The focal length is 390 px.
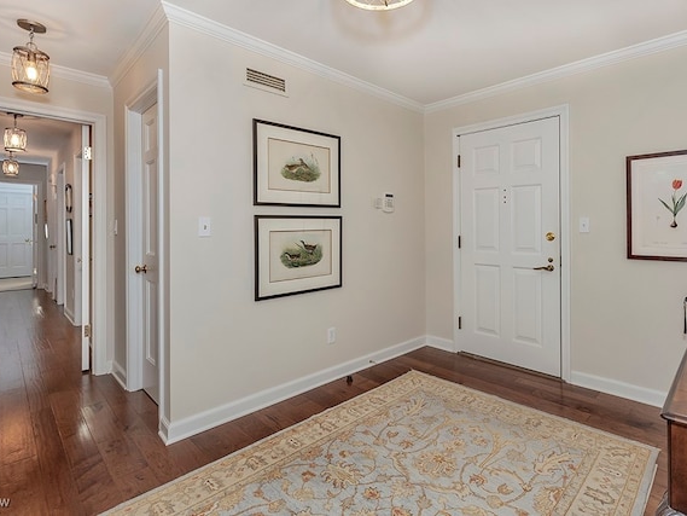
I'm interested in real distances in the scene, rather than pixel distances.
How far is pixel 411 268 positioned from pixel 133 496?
2964 mm

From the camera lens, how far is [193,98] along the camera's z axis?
7.63 feet

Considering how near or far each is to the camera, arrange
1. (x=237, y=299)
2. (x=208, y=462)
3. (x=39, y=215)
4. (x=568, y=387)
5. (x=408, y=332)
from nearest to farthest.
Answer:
(x=208, y=462)
(x=237, y=299)
(x=568, y=387)
(x=408, y=332)
(x=39, y=215)

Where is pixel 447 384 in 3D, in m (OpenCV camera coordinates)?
(0.82, 1.01, 3.12)

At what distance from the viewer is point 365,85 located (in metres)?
3.42

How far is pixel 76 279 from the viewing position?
4580 mm

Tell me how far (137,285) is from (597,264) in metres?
3.57

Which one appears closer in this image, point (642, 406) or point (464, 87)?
point (642, 406)

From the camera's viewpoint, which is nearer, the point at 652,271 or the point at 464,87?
the point at 652,271

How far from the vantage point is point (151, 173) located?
2796 millimetres

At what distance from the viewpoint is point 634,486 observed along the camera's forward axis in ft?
6.28

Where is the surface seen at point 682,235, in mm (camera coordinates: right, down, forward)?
(2287, -156, 2715)

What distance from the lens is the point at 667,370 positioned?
9.20 feet

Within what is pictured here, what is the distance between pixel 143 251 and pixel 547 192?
3317mm

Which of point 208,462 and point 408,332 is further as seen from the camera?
point 408,332

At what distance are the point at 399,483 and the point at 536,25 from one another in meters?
2.82

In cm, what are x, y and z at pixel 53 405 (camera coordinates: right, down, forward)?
(-207, 105, 270)

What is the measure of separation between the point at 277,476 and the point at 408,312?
2.35 meters

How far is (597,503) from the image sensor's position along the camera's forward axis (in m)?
1.81

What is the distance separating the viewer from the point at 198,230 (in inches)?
93.0

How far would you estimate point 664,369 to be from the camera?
2813mm

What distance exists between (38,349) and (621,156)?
5.57 metres

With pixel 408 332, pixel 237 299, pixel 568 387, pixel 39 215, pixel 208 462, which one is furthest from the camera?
pixel 39 215
